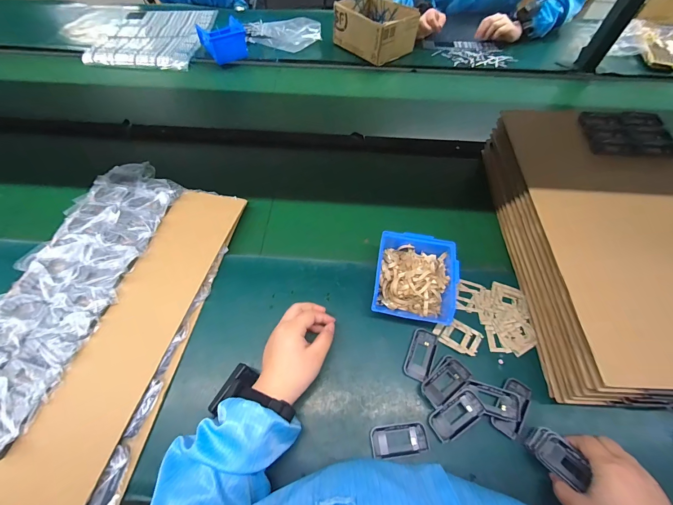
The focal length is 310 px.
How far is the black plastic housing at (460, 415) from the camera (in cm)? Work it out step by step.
Endpoints: (434, 432), (479, 399)
Physical size ≈ 7.8 cm
Size in the image = sqrt((479 - 434)^2 + (432 - 399)^2) = 56 px
Distance = focal length * physical size / size in the image = 310 * 7.8 / 56 = 43.2 cm
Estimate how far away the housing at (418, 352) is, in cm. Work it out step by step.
Endpoints: (428, 331), (413, 378)
Physical size ≈ 7.7 cm
Size in the image = sqrt((428 - 413)^2 + (378 - 331)^2) = 49 px
Distance = focal length * physical size / size in the image = 310 * 7.7 / 49 = 48.7 cm
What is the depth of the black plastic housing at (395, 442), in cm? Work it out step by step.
Endpoints: (371, 444), (426, 436)
Physical size ≈ 7.7 cm
Size in the image = sqrt((426 - 371)^2 + (444 - 436)^2) = 56 px
Distance = focal length * physical size / size in the image = 310 * 7.7 / 56 = 42.6 cm
